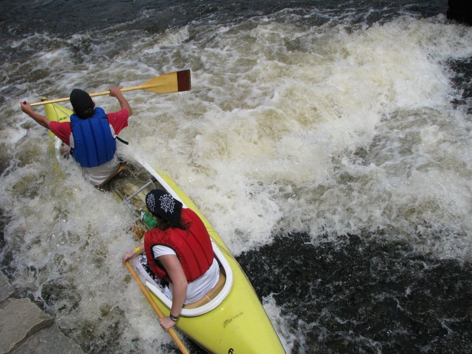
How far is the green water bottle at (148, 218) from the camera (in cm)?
354.7
